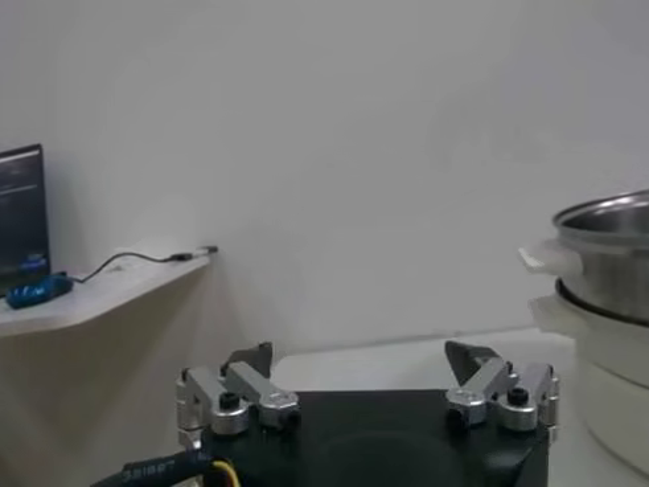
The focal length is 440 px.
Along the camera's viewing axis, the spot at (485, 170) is 70.2 cm out.
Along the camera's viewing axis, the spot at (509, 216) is 70.7 cm out.
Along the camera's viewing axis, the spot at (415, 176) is 72.4 cm out.
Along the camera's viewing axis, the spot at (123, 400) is 90.1 cm out.
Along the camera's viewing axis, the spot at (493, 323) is 73.9 cm out.
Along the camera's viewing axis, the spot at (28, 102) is 83.2 cm out.
